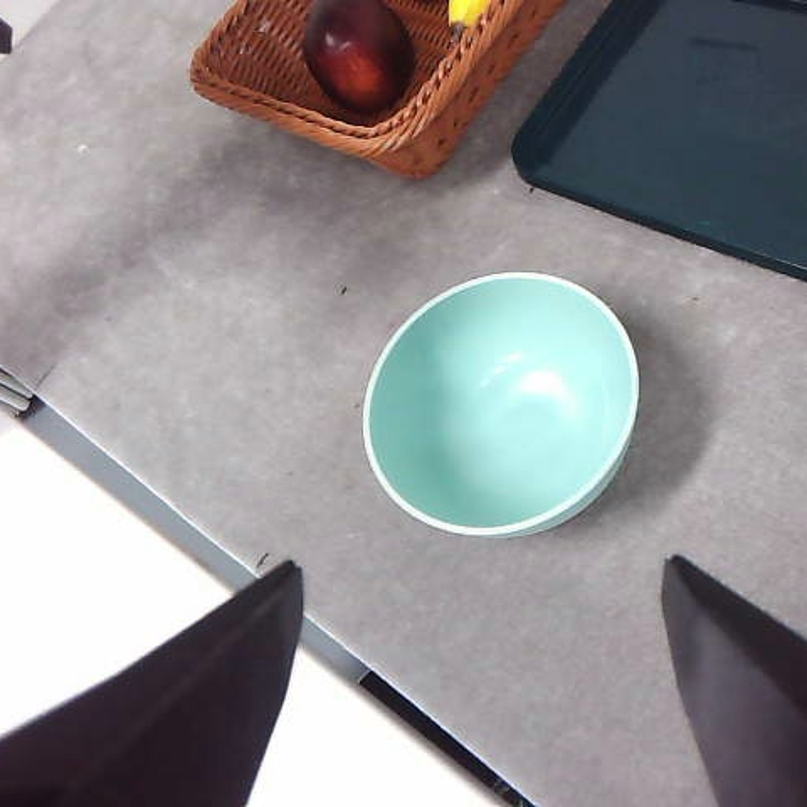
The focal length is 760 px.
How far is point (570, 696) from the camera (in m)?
0.31
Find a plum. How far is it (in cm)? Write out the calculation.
Pixel: (358, 52)
Edge pixels: (306, 59), (412, 59)
Apparent size = 412 − 306 = 106 px
Physical size ≈ 6.3 cm
Depth = focal length × physical size / apparent size = 760 × 6.3 / 106 = 45.2 cm
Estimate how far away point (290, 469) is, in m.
0.40
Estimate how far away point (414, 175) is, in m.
0.45
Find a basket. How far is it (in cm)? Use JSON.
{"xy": [416, 137], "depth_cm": 39.5}
